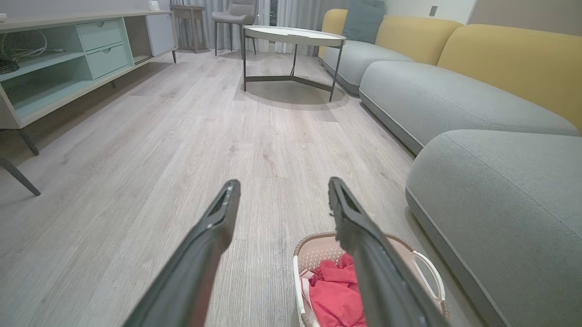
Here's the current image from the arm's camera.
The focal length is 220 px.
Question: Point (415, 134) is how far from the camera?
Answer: around 111.9 centimeters

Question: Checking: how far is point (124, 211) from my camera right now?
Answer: around 73.4 centimeters

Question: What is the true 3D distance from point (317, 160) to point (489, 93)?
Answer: around 89.9 centimeters

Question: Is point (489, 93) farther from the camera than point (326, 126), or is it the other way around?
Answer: point (326, 126)

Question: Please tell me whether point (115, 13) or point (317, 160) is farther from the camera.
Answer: point (115, 13)

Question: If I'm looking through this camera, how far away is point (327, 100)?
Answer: around 187.5 centimeters

